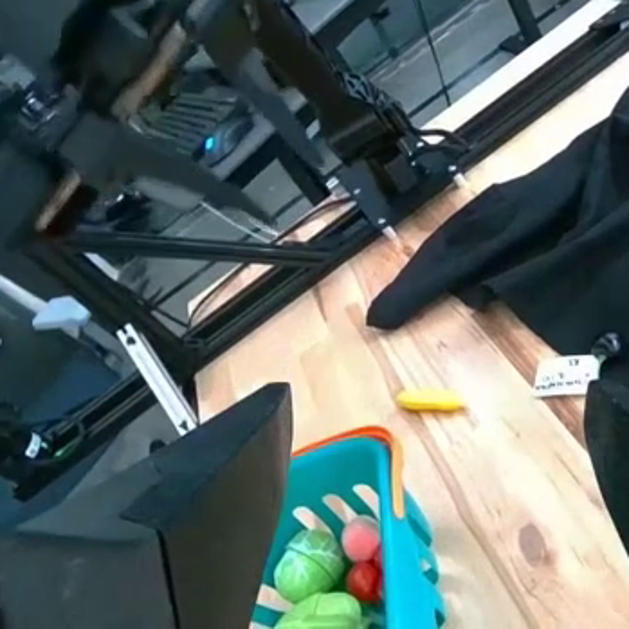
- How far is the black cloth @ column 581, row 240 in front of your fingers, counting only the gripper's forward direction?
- 38.6 cm
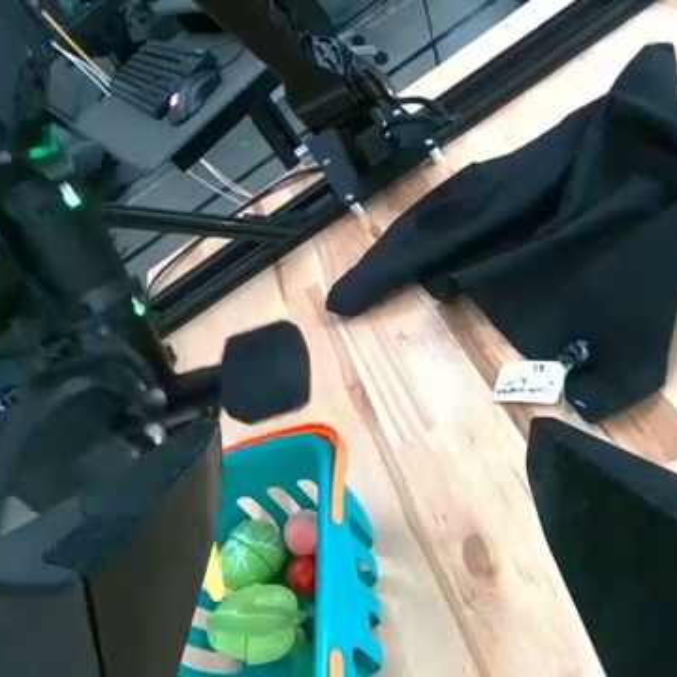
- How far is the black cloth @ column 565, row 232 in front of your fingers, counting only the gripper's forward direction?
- 37.4 cm
